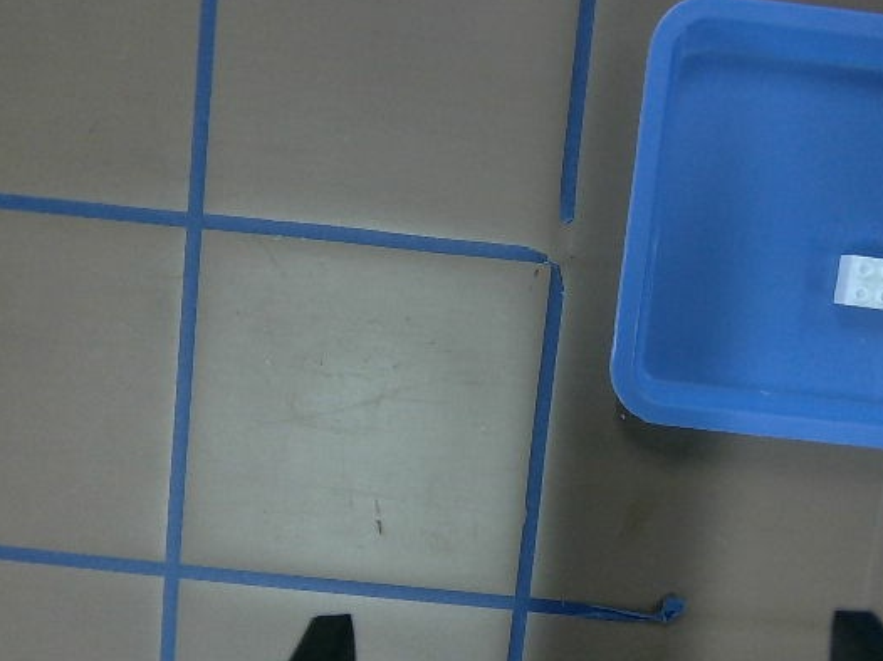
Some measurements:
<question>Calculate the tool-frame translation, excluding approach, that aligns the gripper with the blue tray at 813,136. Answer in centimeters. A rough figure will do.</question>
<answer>Right: 17 cm and up: 15 cm</answer>
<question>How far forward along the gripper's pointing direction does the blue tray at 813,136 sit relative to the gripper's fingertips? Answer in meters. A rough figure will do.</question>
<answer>0.36 m</answer>
